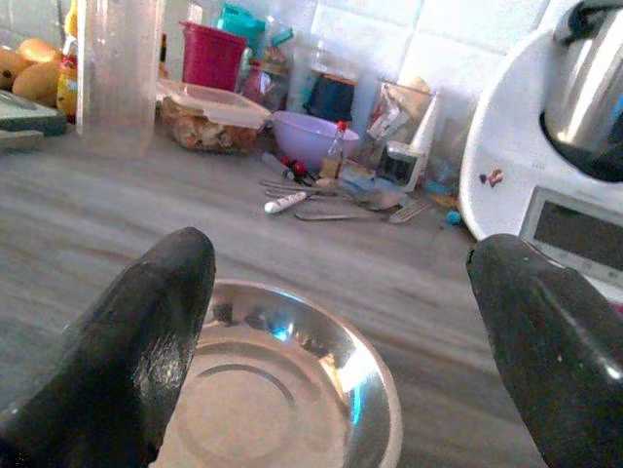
### Please report the distance between the lens and point column 436, row 214. Answer in cm. Tell me briefly.
Estimated at 55.5 centimetres.

### Could you check if point column 18, row 376 is closer to the camera than 42 centimetres?
yes

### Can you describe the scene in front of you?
You are looking at a cluttered countertop against a white tiled wall, with a shiny metal dish between your dark gripper fingers. Towards the back are plastic containers, a purple bowl, some cutlery and various small items. A white appliance with a dark display panel stands on the right.

### Is the camera more than 30 centimetres away from the white kitchen appliance @ column 545, row 186?
yes

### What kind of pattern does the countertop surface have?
Greyish streaks like wood grain

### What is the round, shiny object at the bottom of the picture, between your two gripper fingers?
A shallow metal bowl

